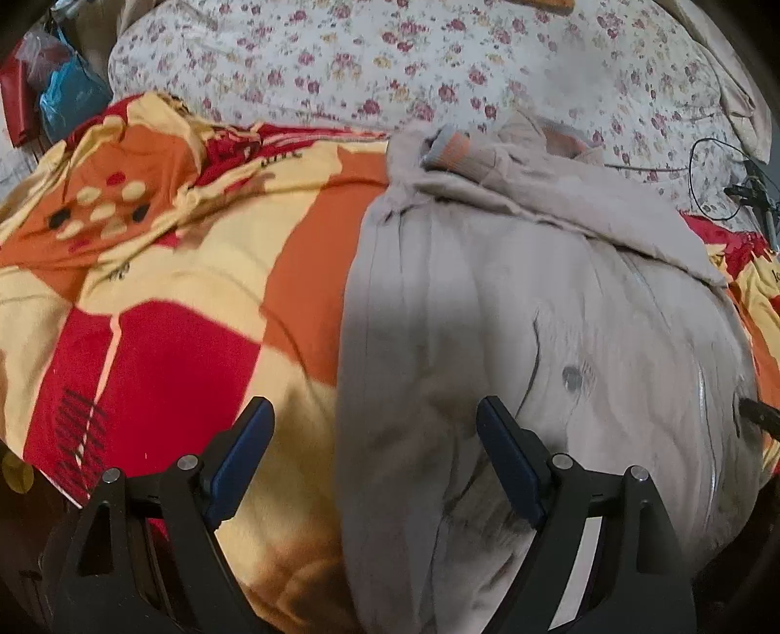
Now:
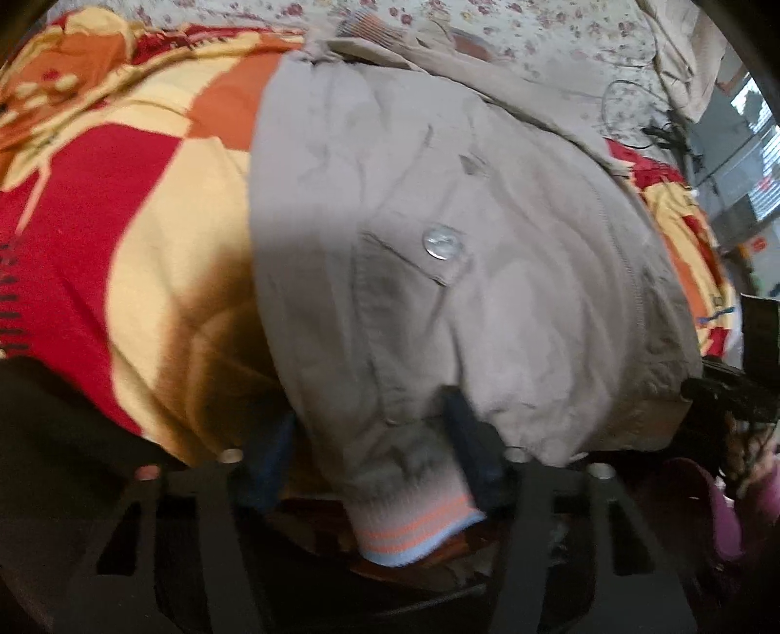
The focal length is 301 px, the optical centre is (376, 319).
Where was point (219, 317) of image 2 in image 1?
[309, 566]
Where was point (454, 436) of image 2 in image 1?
on the gripper
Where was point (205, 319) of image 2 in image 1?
[297, 568]
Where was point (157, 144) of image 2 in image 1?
[232, 347]
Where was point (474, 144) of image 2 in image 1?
[583, 342]
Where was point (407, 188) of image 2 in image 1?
hidden
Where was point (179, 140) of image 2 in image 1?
[255, 347]
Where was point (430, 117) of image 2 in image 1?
[538, 313]
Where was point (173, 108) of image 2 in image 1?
[246, 288]
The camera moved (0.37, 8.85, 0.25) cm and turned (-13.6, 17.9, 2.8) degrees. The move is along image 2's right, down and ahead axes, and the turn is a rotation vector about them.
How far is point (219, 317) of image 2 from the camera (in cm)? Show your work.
In image 1: (309, 566)
Lens distortion: too large to triangulate
Estimated depth ≈ 10.6 cm
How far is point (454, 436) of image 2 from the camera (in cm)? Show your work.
In image 1: it moves with the camera, so can't triangulate
Estimated depth ≈ 9.8 cm
